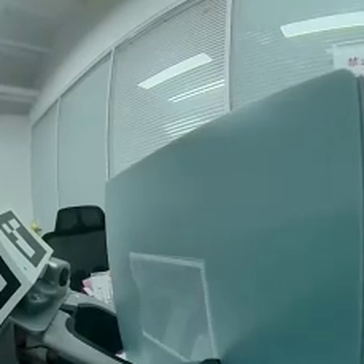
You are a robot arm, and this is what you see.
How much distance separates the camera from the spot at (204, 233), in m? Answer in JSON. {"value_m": 0.096}
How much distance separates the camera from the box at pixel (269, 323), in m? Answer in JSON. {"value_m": 0.064}
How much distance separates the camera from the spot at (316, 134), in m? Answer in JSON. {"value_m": 0.060}
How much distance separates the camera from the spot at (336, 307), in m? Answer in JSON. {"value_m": 0.046}
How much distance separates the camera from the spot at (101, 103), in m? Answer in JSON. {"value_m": 2.081}
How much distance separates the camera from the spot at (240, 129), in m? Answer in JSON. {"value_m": 0.084}
